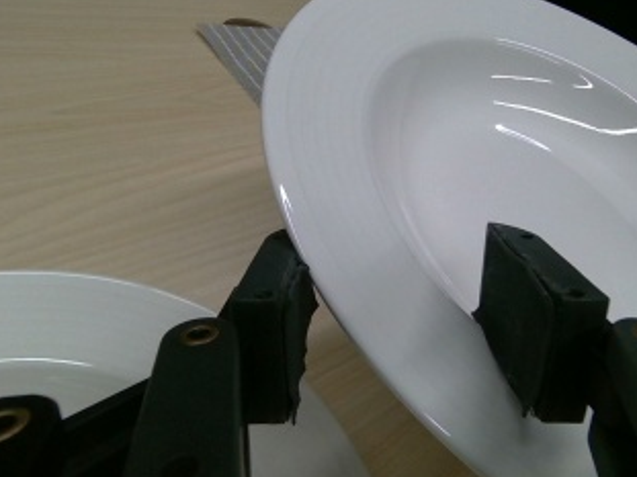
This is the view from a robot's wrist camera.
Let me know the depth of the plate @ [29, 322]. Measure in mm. 149 mm.
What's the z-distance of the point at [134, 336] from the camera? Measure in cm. Somewhere near 15.4 cm.
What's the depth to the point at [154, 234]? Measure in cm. 23.1 cm, roughly.
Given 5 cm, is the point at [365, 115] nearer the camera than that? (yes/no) No.
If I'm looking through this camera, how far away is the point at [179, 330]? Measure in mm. I'd say 73 mm.
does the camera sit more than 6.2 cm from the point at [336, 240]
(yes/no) Yes.
